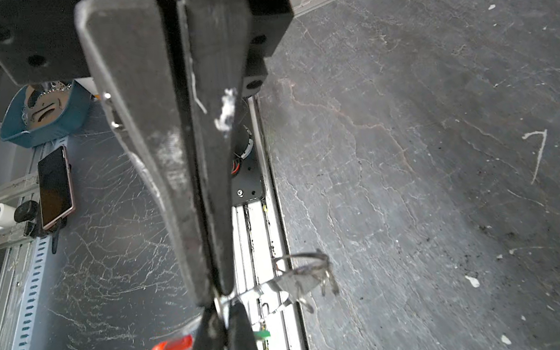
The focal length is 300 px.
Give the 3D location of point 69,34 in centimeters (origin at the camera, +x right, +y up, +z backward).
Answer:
(-6.0, 3.8, -7.5)

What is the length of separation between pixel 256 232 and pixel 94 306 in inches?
11.64

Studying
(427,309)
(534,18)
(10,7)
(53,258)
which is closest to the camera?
(10,7)

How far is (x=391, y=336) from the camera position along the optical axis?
1.264ft

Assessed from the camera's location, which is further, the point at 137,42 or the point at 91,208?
the point at 91,208

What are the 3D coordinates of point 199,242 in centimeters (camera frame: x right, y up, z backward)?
(-2.2, -1.6, -7.9)

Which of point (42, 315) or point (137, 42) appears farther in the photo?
point (42, 315)

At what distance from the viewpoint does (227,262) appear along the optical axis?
3.30 inches

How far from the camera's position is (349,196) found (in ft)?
1.477

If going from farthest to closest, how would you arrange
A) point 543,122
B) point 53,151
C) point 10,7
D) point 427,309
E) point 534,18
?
point 53,151
point 534,18
point 543,122
point 427,309
point 10,7

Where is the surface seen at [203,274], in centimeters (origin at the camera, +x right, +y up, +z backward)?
(-2.1, -2.4, -8.1)

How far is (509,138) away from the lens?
0.431m

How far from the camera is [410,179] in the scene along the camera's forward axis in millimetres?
440

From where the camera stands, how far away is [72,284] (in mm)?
502

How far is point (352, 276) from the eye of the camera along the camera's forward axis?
16.32 inches

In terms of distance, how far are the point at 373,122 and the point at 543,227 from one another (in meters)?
0.209

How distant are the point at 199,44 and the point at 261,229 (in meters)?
0.404

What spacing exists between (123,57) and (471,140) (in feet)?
1.532

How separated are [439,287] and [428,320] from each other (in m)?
0.037

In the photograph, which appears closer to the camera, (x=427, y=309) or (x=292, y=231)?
(x=427, y=309)

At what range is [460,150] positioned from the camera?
439 mm

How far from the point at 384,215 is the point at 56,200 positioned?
23.14 inches

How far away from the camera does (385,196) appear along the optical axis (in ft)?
1.442
